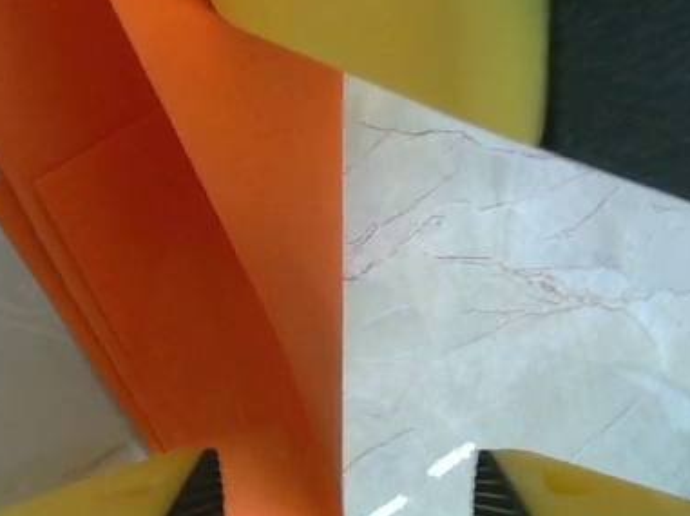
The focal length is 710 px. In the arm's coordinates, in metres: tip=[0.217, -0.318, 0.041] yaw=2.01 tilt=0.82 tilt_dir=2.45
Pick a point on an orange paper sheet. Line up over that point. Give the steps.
Orange paper sheet: at (160, 143)
Where the gripper would land: (252, 438)
Error right in the image ≈ -0.014 m
Error up in the image ≈ 0.044 m
Image right, in the arm's axes = (cos(yaw), sin(yaw)) = (cos(2.01), sin(2.01)) = (-0.425, 0.905)
Image up, in the arm's axes = (-sin(yaw), cos(yaw)) = (-0.905, -0.425)
Move = error right * image right + error up * image up = -0.014 * (-0.425, 0.905) + 0.044 * (-0.905, -0.425) = (-0.034, -0.031) m
Goal = tip + move = (0.217, -0.318) + (-0.034, -0.031) = (0.183, -0.349) m
Distance to move = sqrt((-0.034)^2 + (-0.031)^2) = 0.046 m
Lined up to begin with (within 0.02 m)? 0.046 >= 0.02, so no
